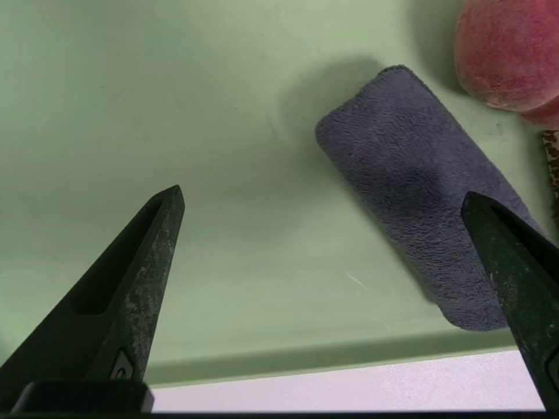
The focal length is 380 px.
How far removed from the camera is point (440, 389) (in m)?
0.21

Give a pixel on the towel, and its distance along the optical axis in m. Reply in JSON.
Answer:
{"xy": [414, 191], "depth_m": 0.143}

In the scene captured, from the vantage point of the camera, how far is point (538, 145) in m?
0.18

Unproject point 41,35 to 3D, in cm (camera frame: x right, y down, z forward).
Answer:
(-10.9, -8.0, 17.4)

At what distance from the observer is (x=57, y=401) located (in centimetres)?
5.9

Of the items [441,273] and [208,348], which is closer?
[441,273]

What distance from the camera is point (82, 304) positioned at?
7.9cm

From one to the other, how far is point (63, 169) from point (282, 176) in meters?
0.11

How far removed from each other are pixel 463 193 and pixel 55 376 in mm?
138

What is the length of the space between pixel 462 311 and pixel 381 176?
3.03 inches

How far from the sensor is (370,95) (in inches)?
5.56

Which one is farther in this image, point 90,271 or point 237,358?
point 237,358

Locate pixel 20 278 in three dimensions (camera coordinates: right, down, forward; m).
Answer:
(-0.134, 0.036, 0.197)

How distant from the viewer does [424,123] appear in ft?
0.46

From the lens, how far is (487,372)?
0.684 ft

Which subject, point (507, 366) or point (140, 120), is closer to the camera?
point (140, 120)

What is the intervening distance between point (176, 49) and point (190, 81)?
0.02 metres

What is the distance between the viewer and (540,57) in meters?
0.12
